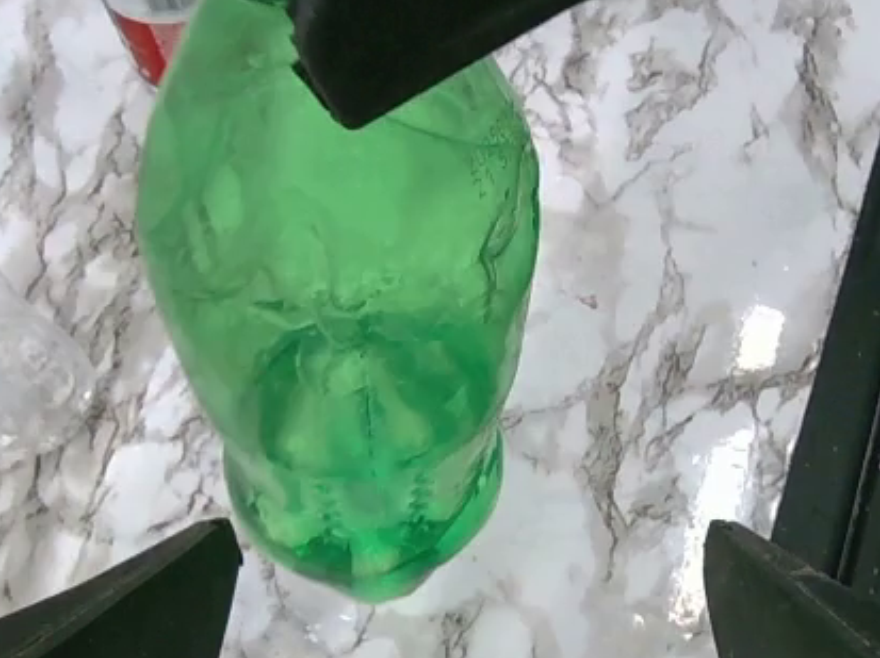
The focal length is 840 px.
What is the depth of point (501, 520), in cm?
35.4
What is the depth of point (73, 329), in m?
0.368
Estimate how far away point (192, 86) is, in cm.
10.6
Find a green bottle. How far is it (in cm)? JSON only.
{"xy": [341, 271], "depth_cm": 11.3}
